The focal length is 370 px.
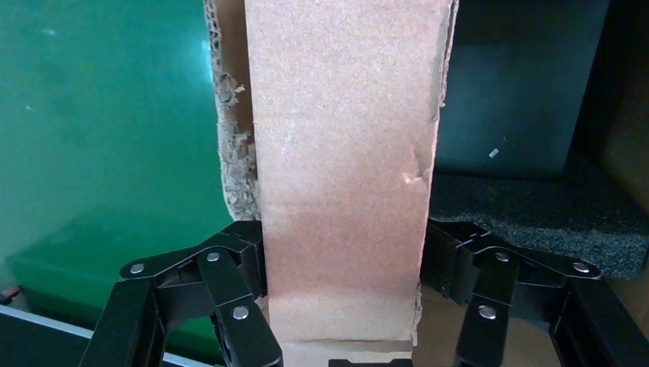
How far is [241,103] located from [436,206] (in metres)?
0.23

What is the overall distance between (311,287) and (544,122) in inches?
11.95

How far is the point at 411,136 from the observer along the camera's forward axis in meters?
0.12

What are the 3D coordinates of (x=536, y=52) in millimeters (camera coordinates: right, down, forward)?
(183, -113, 323)

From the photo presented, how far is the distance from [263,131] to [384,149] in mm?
39

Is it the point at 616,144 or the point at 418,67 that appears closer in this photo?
the point at 418,67

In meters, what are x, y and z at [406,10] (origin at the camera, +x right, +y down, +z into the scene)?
(0.023, -0.049, 0.106)

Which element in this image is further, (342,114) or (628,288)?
(628,288)

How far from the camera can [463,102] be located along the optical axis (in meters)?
0.36

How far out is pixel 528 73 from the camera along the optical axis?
13.01 inches

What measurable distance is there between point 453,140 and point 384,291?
271 mm

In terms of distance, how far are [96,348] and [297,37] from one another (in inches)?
3.73

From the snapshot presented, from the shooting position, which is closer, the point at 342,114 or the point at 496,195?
the point at 342,114

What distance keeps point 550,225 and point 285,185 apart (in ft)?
0.87

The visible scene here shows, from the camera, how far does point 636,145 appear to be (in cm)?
32.1

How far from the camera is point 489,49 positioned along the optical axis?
13.18 inches

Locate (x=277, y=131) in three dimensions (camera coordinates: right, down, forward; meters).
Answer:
(-0.015, -0.016, 0.117)

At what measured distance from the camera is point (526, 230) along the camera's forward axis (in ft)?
0.99

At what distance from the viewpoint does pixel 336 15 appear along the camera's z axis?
0.11 metres

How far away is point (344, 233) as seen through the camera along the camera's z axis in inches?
5.04

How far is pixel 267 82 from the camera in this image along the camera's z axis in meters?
0.11
